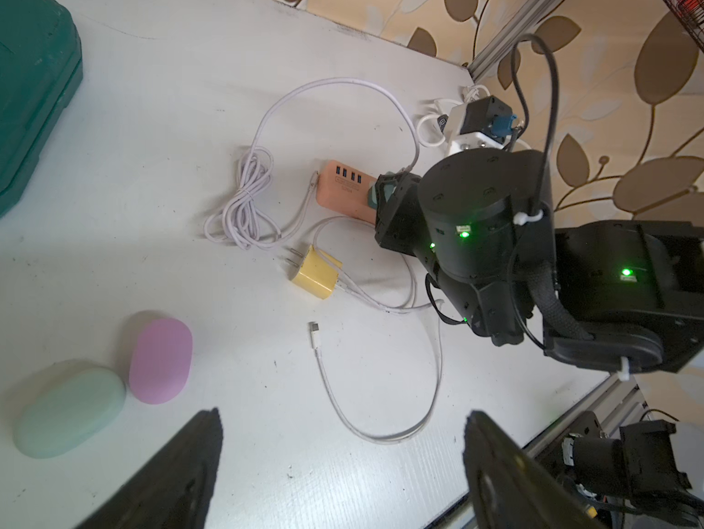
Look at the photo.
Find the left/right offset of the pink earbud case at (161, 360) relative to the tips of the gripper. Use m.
Left: 0.139 m.
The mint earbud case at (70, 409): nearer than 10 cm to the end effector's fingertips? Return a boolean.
False
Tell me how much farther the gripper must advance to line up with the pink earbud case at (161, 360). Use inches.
About 4.5 in.
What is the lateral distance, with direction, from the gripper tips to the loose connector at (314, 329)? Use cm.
Left: 2.9 cm.
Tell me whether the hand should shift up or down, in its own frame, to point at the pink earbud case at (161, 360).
Down.
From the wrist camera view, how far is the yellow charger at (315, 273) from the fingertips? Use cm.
About 23.2 cm.
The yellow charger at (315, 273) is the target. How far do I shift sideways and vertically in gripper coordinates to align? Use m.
Left: 0.028 m, down: 0.076 m.
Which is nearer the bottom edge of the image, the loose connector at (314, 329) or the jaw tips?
The jaw tips.
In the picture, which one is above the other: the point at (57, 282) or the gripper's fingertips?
The point at (57, 282).
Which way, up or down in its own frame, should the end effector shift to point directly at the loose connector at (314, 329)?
Down.
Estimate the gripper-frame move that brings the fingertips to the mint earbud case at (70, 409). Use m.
Left: 0.178 m, down: 0.088 m, forward: 0.073 m.
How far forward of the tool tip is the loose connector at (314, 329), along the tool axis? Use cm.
About 19.2 cm.
